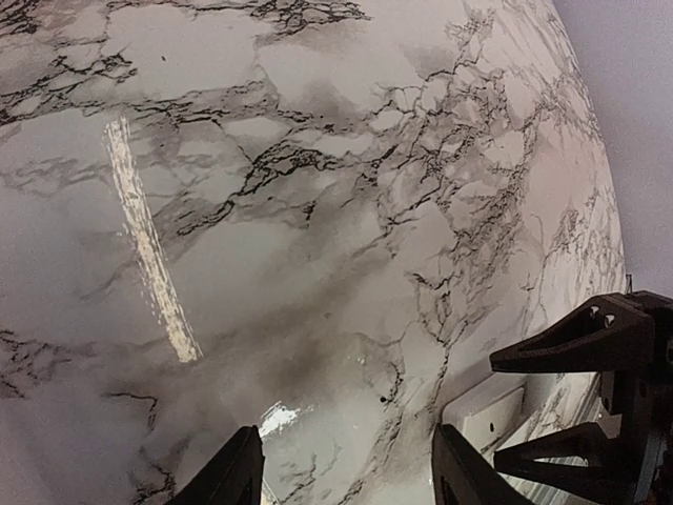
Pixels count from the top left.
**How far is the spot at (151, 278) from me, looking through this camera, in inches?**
3.7 inches.

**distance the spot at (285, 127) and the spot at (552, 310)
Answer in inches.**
10.1 inches.

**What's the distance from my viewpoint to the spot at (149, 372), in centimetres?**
9.1 centimetres.

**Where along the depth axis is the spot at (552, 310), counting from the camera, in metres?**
0.262 metres.

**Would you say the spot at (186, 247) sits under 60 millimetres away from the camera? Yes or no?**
No.

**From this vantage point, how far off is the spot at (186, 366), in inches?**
3.9 inches.

